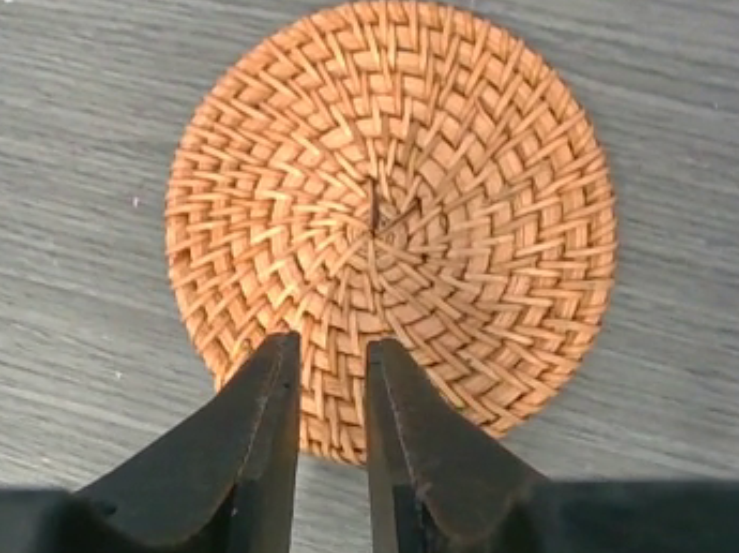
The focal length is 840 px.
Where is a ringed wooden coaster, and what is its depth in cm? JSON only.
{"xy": [388, 172], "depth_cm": 17.7}
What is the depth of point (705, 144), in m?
0.172
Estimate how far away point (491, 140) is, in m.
0.173
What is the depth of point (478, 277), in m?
0.173
